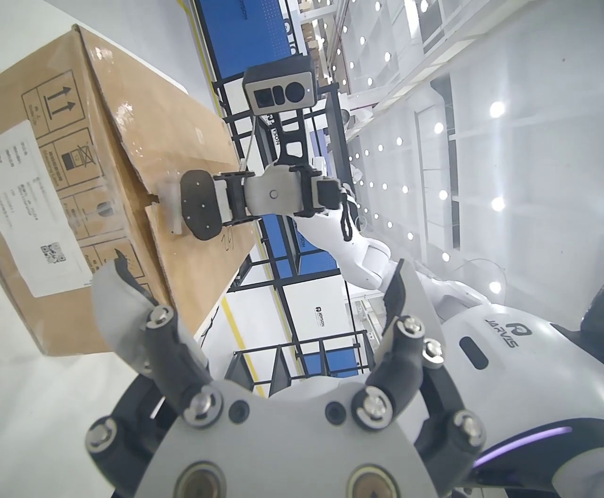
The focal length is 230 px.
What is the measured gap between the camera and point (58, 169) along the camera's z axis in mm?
149

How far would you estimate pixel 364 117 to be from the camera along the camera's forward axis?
17.061 ft

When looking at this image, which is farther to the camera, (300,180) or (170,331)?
(300,180)

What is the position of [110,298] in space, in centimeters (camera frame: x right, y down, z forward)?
(-6.1, 1.6, 7.5)

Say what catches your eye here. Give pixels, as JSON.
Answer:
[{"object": "white label", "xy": [33, 203]}]

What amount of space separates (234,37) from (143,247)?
135.42 inches

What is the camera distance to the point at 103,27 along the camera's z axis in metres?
1.07

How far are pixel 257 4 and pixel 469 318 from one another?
355.9cm

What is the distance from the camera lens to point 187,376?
6.3 centimetres

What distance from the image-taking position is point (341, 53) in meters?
4.88

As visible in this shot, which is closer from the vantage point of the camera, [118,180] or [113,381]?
[118,180]

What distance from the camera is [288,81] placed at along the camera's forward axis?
194 millimetres

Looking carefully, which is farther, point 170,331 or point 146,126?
point 146,126

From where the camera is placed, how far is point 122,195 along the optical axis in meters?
0.15

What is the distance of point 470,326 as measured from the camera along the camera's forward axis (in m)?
0.40

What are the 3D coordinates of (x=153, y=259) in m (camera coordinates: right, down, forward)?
(-0.104, 0.005, 0.171)

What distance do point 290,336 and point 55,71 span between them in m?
3.81

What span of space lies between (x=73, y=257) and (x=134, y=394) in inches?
6.37
